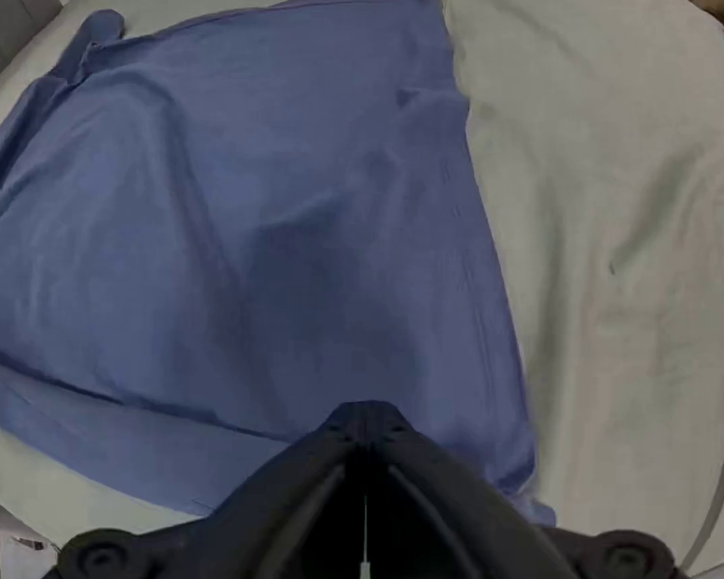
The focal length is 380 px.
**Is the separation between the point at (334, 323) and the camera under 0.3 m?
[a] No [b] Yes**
b

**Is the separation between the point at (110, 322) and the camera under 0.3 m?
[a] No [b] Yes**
b

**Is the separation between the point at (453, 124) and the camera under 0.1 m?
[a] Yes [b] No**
b

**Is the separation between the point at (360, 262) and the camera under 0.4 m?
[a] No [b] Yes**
b

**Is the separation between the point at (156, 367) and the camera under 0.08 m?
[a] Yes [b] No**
b

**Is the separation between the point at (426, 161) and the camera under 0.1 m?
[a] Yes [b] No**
b

